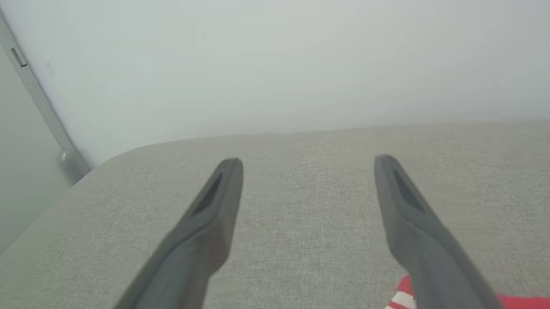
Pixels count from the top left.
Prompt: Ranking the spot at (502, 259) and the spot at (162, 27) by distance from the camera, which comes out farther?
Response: The spot at (162, 27).

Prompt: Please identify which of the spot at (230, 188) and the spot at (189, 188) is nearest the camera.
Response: The spot at (230, 188).

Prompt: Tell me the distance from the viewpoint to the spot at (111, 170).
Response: 48.5 cm.

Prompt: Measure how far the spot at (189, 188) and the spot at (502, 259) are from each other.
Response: 31.3 cm.

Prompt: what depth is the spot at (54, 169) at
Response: 78.7 cm.

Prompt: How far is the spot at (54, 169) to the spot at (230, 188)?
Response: 82.9 cm.

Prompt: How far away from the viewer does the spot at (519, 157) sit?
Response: 32.4 cm.

